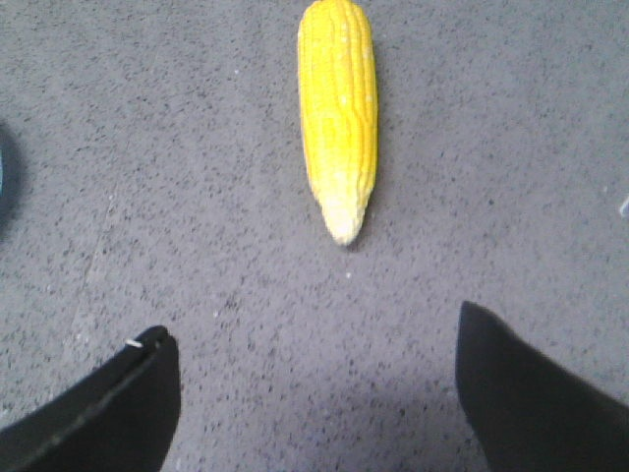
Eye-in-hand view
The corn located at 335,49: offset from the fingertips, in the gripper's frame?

0.4 inches to the right, 2.6 inches up, 9.0 inches forward

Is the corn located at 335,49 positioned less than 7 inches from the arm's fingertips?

no

